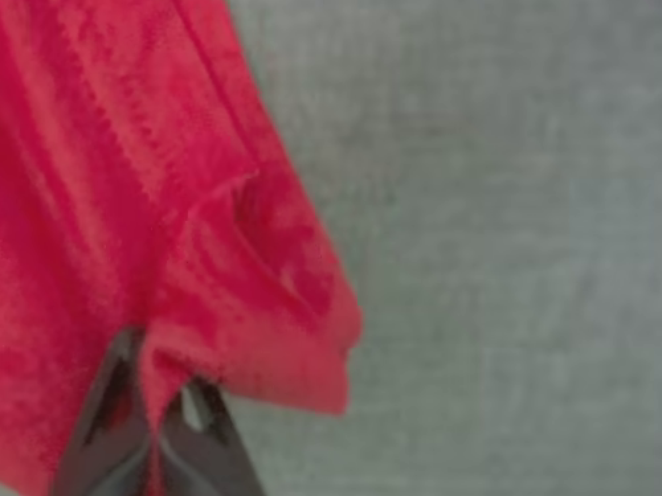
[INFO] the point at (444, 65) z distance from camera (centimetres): 10.2
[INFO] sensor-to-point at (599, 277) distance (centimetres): 10.8
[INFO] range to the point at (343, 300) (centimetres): 10.4
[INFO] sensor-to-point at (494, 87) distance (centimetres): 10.3
